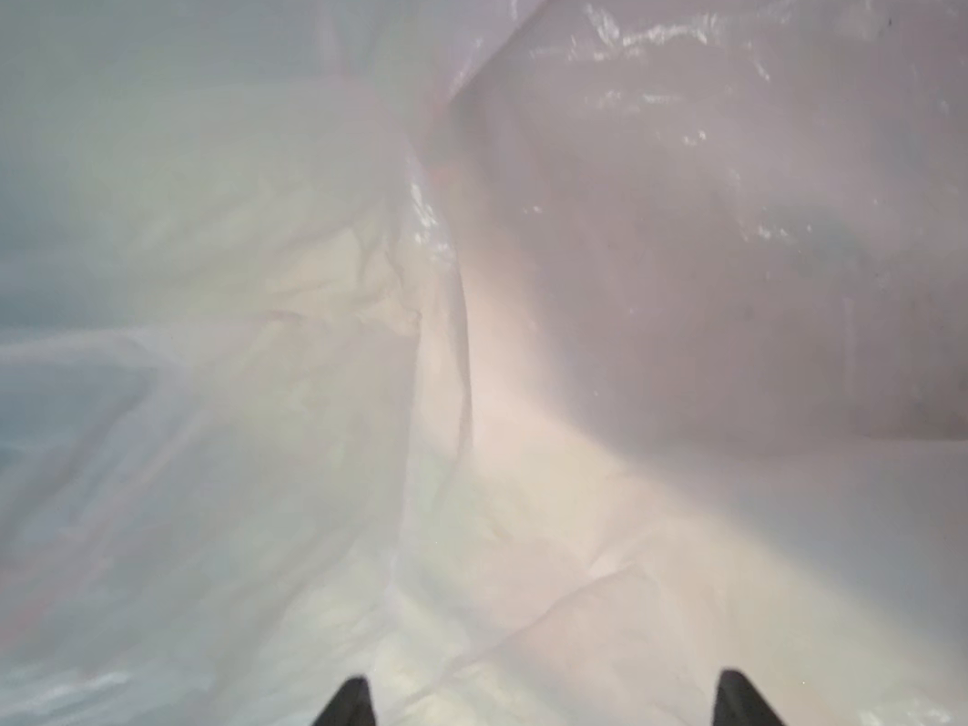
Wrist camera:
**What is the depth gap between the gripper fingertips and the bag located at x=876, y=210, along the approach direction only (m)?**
Estimated 0.123 m.

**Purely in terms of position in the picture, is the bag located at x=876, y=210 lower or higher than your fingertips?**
In the picture, the bag located at x=876, y=210 appears higher than the fingertips.

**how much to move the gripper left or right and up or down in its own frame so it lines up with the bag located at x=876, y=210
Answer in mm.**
Shift 105 mm right and 39 mm up.

